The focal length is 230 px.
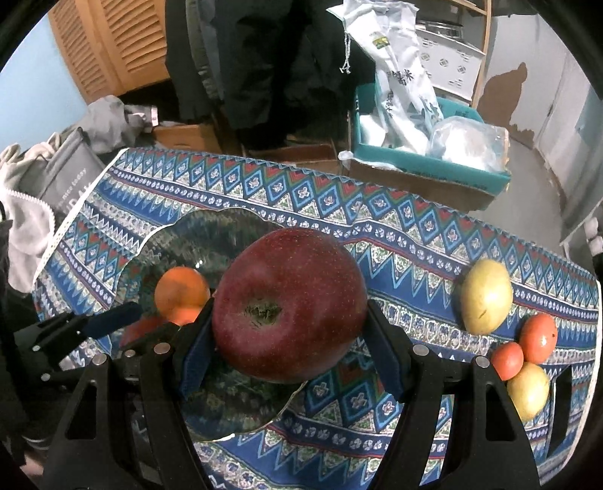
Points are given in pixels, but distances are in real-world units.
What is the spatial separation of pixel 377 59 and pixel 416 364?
443mm

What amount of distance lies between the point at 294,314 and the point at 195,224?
223 millimetres

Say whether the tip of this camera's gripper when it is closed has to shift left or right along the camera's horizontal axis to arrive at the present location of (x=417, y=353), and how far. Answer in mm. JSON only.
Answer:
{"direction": "right", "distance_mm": 42}

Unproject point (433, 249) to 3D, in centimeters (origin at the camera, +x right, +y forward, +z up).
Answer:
(16.5, 23.4, -0.7)

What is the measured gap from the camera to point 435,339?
0.191 metres

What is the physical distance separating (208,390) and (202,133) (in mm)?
766

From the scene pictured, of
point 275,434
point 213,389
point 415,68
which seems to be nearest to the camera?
point 275,434

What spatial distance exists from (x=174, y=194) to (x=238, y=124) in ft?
0.817

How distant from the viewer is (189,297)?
20.5 cm

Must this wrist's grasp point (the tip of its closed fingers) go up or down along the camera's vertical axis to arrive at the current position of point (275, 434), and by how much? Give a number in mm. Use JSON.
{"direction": "down", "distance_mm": 135}

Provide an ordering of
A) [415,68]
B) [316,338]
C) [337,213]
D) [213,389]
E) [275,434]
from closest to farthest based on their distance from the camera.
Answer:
[316,338] < [275,434] < [213,389] < [337,213] < [415,68]

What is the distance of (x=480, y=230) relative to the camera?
22.8 centimetres

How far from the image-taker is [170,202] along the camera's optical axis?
33.2 centimetres

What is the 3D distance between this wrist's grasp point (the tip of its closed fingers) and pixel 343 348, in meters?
0.050

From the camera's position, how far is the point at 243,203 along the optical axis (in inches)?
12.11

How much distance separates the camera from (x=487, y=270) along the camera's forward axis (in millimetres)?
168

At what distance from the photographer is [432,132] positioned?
14.36 inches

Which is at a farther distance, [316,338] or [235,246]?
[235,246]

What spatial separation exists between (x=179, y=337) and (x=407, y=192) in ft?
0.903

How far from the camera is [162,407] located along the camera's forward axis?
0.043 metres

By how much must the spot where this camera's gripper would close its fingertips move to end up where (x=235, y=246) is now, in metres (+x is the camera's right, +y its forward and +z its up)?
(-0.063, 0.123, 0.034)

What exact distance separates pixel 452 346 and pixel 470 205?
36.3 cm

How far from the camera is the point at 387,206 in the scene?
248 mm

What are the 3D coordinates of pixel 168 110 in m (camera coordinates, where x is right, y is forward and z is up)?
(-0.506, 0.745, 0.549)

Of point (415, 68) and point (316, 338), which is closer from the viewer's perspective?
point (316, 338)

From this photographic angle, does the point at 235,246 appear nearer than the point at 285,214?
Yes

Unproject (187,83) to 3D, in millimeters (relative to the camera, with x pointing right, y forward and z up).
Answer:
(-264, 440, 406)
